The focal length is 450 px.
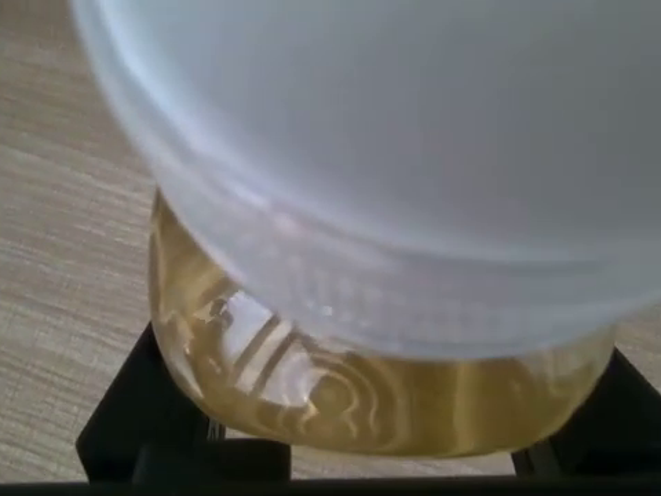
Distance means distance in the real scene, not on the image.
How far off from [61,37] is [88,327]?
0.161 meters

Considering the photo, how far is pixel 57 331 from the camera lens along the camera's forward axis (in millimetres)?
191

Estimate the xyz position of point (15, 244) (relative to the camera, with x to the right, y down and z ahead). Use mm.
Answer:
(-147, -2, 202)

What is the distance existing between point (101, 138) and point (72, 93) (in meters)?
0.034

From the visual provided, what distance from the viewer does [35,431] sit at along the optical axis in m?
0.180

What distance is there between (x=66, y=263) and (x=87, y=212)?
2.6cm

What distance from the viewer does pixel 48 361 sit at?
0.187m

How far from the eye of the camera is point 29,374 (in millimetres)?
186

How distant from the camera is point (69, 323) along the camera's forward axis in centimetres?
19.2

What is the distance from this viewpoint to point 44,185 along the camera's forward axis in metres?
0.211

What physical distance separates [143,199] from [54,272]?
52 millimetres

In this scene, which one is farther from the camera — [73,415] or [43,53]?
[43,53]

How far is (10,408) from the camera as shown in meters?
0.182

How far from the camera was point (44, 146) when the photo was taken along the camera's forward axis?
0.712ft

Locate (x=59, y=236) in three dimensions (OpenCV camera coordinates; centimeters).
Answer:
(-12.6, -0.5, 20.3)

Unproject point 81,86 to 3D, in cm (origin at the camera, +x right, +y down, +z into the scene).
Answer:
(-12.9, -8.5, 22.7)

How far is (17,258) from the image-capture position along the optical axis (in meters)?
0.200

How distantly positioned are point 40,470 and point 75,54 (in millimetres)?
203

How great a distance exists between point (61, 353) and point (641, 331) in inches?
9.68
